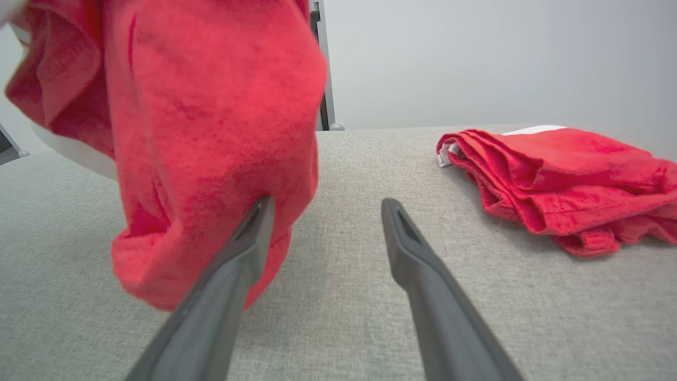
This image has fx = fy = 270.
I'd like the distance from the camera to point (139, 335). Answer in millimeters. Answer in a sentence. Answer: Along the camera's viewing axis, point (139, 335) is 153 millimeters out.
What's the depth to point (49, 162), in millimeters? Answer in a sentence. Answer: Relative to the camera, point (49, 162) sits at a depth of 400 millimeters.
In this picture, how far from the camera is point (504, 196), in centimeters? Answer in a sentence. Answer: Relative to the camera, point (504, 196) sits at a depth of 18.0 centimeters.
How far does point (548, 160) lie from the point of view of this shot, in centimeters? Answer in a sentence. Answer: Point (548, 160) sits 16.1 centimeters from the camera.
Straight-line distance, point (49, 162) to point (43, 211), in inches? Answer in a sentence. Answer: As the crow flies, point (49, 162) to point (43, 211) is 8.1 inches.
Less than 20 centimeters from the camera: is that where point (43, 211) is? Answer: No.
